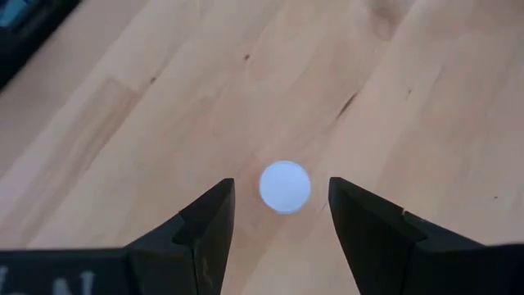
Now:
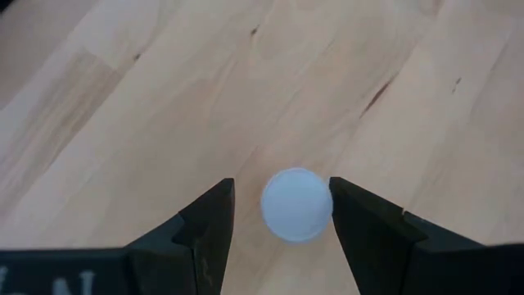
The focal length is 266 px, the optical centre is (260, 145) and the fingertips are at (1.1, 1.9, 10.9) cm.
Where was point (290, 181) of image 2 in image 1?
[281, 170]
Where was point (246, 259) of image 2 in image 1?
[247, 238]
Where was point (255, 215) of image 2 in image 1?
[254, 200]
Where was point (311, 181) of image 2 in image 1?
[296, 169]
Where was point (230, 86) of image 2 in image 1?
[229, 101]
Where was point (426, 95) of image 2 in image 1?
[385, 104]
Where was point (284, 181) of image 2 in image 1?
[276, 170]
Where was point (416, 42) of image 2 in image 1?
[376, 63]
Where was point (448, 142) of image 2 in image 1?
[403, 140]
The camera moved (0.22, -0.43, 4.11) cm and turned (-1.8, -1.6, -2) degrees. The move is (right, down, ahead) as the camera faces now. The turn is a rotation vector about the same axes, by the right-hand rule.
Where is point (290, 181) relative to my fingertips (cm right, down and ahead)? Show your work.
In image 1: (281, 170)
Lens distortion: small
Corrected for the turn = (281, 170) rotated by (1.8, 1.6, 2) degrees = (288, 162)
Parallax in y = 162 − 181 = -19 px
Pixels from centre = 162 − 145 = 17 px
Depth = (focal length × move down − pixels from centre × move ahead) ÷ parallax = (266 × (-0.43) − 17 × 4.11) ÷ (-19) = (-114.38 − 69.87) ÷ (-19) = -184.25 ÷ (-19) = 9.7 cm
Right of the camera = (x − centre x) × depth ÷ focal length = (290 − 260) × 9.7 ÷ 266 = 1.1 cm
Down from the camera = (y − centre y) × depth ÷ focal length = (181 − 145) × 9.7 ÷ 266 = 1.3 cm
From the fingertips = (right, down, depth) − fingertips = (1.1, 1.3, 9.7) − (1.1, 1.9, 10.9) = (0.0, -0.6, -1.2) cm
Between the fingers? yes
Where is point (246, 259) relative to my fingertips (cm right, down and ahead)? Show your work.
In image 1: (247, 238)
Lens distortion: small
Corrected for the turn = (247, 238) rotated by (1.8, 1.6, 2) degrees = (251, 228)
Parallax in y = 228 − 259 = -31 px
Pixels from centre = 228 − 145 = 83 px
Depth = (focal length × move down − pixels from centre × move ahead) ÷ parallax = (266 × (-0.43) − 83 × 4.11) ÷ (-31) = (-114.38 − 341.13) ÷ (-31) = -455.51 ÷ (-31) = 14.7 cm
Right of the camera = (x − centre x) × depth ÷ focal length = (246 − 260) × 14.7 ÷ 266 = -0.8 cm
Down from the camera = (y − centre y) × depth ÷ focal length = (259 − 145) × 14.7 ÷ 266 = 6.3 cm
From the fingertips = (right, down, depth) − fingertips = (-0.8, 6.3, 14.7) − (1.1, 1.9, 10.9) = (-1.9, 4.4, 3.8) cm
Between the fingers? no
